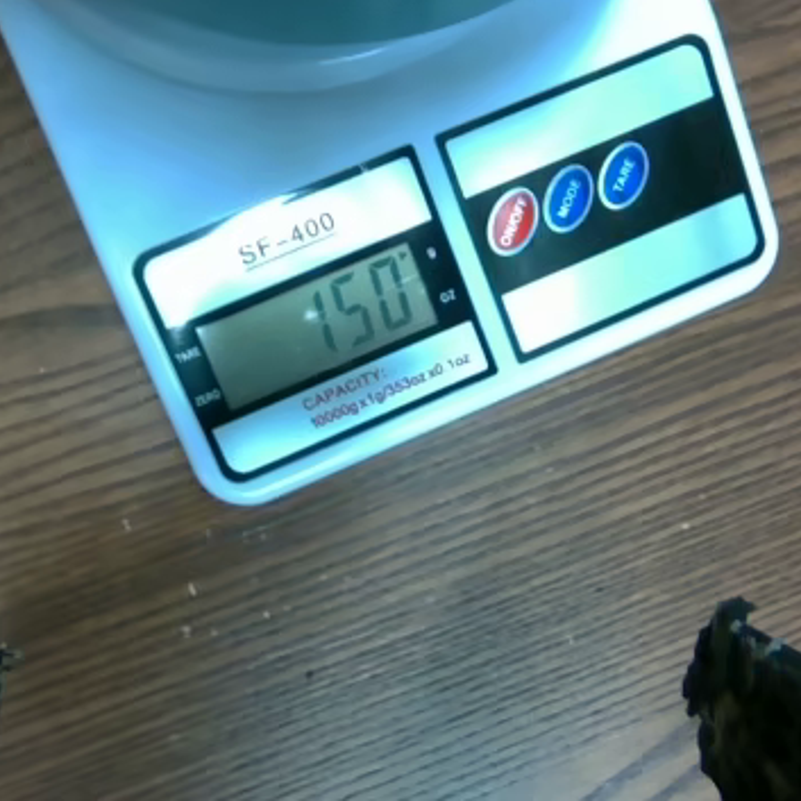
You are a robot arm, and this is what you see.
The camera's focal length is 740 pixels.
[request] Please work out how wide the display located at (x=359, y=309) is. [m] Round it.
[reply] 0.02
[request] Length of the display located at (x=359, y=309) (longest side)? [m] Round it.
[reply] 0.05
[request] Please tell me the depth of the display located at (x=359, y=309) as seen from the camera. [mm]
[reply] 171
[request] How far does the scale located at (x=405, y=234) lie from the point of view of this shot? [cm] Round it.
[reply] 17
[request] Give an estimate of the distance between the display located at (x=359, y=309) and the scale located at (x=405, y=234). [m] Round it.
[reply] 0.02
